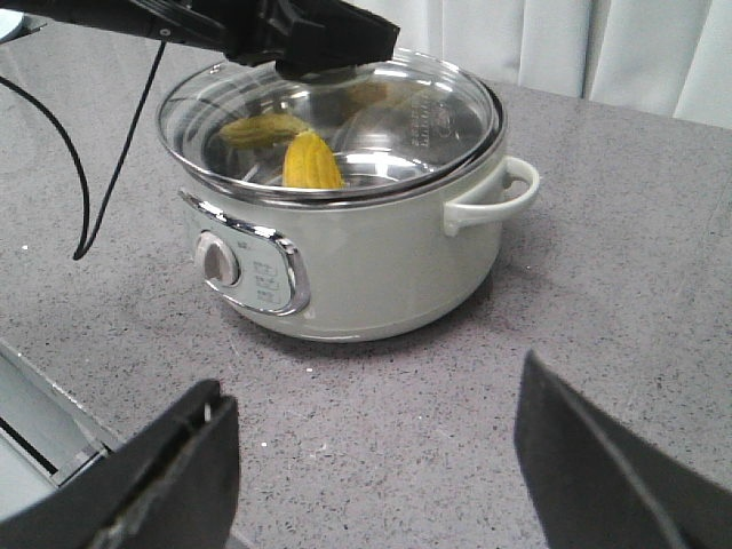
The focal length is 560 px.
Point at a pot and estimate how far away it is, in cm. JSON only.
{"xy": [353, 269], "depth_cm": 35.0}
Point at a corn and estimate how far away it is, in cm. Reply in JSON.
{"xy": [311, 164], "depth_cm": 44.7}
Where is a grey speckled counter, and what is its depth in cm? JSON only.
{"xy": [400, 402], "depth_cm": 37.9}
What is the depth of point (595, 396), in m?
0.37
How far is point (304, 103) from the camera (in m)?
0.49
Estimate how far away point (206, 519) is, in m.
0.10
